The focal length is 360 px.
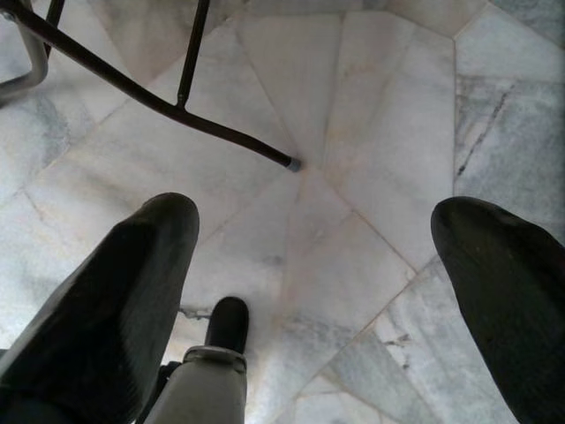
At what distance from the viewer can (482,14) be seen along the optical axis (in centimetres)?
76.7

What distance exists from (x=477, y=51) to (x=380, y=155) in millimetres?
322

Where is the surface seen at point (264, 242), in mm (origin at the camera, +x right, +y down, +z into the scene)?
(-35, 61, 679)

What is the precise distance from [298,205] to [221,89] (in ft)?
0.945

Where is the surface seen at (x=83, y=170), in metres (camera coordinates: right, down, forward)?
(-0.401, -0.082, 0.712)

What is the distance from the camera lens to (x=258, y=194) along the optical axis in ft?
2.280

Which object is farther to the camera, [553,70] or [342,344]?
[553,70]

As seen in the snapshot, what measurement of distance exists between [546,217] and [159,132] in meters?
0.783

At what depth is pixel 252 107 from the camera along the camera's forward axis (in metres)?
0.724

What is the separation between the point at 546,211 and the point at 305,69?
558mm

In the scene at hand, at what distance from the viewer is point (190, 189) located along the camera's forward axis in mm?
698

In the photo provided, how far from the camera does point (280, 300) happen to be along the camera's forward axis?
2.166 ft

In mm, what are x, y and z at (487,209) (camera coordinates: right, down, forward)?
(51, 0, 89)

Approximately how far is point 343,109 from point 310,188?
180 mm

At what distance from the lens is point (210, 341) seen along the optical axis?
59.4cm

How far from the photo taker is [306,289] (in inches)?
26.07

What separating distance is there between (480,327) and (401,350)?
2.065ft

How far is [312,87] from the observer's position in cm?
73.3

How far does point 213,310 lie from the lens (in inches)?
25.72
